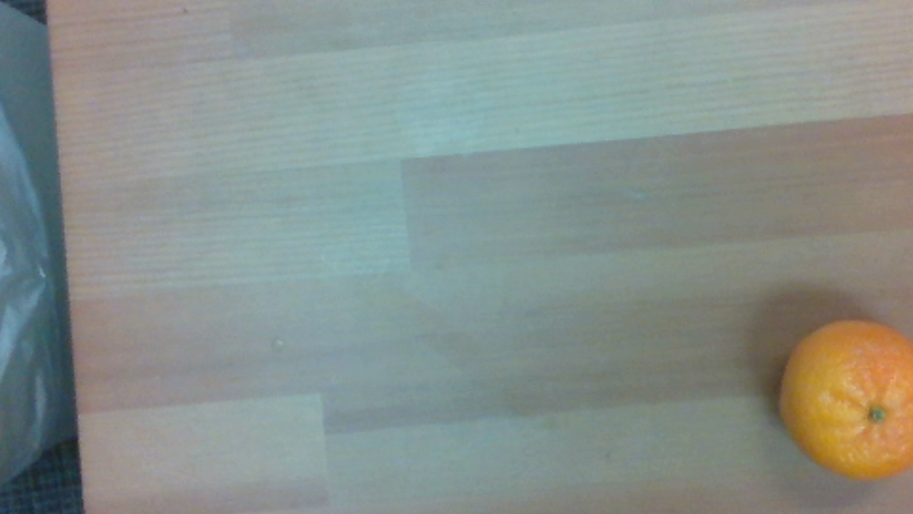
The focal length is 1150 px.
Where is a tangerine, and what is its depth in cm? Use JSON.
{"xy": [860, 399], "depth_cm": 35.9}
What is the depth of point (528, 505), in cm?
40.1
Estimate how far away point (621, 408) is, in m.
0.40
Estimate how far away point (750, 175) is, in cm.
40.3
